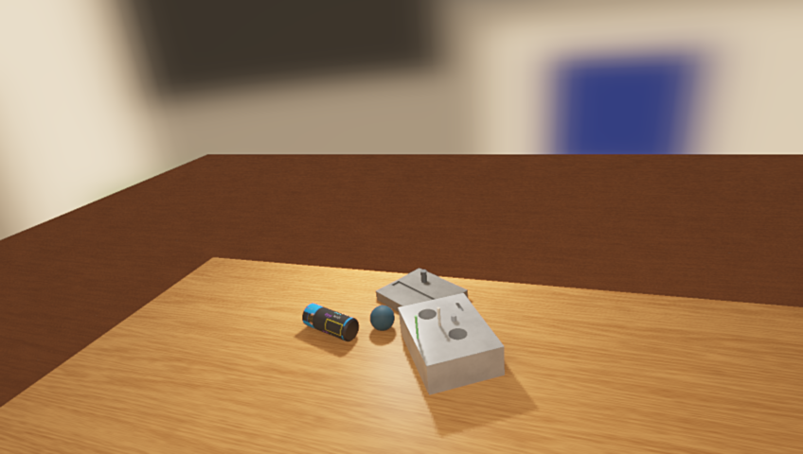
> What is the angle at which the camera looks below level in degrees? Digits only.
23
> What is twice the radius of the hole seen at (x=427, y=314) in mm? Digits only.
40
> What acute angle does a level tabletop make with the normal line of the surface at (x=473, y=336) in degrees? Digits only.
90
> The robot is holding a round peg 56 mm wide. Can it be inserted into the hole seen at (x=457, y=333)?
no
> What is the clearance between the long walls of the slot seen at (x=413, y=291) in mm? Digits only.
26
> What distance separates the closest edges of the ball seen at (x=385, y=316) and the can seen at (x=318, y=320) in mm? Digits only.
25
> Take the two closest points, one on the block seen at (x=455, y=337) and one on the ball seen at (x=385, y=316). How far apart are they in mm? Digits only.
17
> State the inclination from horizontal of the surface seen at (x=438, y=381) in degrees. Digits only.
90
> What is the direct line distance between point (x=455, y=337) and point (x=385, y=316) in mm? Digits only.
171
